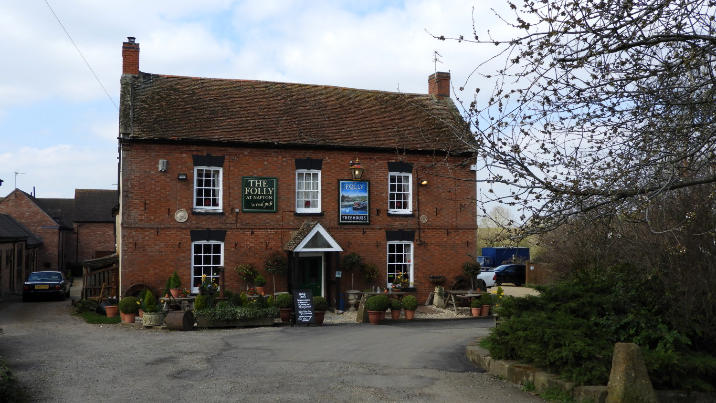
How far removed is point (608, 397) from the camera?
7719 millimetres

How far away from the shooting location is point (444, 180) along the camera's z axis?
22234 millimetres

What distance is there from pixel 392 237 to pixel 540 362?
12.4 meters

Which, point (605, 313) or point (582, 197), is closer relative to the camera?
point (582, 197)

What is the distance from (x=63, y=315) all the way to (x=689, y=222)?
63.2 ft

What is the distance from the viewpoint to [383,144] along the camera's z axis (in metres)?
21.5

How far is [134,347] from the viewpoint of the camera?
13008 millimetres

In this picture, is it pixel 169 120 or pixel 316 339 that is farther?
pixel 169 120

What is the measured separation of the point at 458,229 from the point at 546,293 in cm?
1207

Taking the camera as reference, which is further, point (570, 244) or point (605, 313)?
point (570, 244)

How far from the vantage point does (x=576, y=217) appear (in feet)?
31.3

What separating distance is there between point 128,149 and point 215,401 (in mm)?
12806

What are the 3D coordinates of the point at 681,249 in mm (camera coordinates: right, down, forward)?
(3900, 575, 7172)

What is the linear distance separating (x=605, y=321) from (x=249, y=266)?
42.8 ft

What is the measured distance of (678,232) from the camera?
8672 mm

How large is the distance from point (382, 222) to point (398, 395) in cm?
1288

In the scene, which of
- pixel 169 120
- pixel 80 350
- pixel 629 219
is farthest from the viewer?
pixel 169 120

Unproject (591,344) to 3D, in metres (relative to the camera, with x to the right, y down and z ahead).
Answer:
(3.43, 2.11, 8.77)

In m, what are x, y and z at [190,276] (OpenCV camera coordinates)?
(-5.51, 2.48, 19.56)

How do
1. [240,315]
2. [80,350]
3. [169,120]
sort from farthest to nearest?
[169,120], [240,315], [80,350]

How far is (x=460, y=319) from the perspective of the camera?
758 inches

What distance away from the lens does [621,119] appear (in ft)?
25.8

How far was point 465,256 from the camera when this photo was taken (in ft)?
73.9
